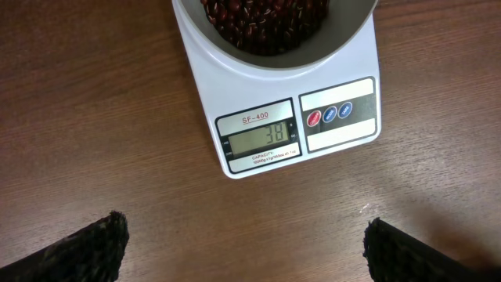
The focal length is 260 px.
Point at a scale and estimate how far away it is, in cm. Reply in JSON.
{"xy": [291, 113], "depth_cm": 22.0}
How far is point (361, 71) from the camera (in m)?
0.21
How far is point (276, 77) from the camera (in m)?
0.21
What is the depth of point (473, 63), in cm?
24.7
